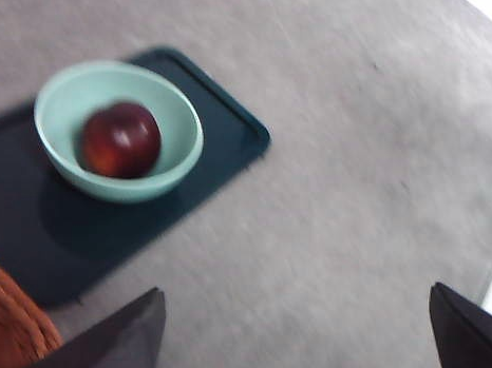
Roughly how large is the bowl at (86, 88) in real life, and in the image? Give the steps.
True size: about 12.8 cm
Edges: (60, 72), (174, 186)
Apparent size = sqrt((174 - 60)^2 + (186 - 72)^2) = 161 px
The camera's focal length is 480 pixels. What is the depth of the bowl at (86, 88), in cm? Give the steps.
Distance from the camera = focal length * true size / apparent size = 480 * 12.8 / 161 = 38.2 cm
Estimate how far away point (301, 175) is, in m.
0.496
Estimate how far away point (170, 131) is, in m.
0.427
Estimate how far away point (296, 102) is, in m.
0.559
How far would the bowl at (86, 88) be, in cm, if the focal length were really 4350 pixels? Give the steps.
Distance from the camera = focal length * true size / apparent size = 4350 * 12.8 / 161 = 345.8 cm
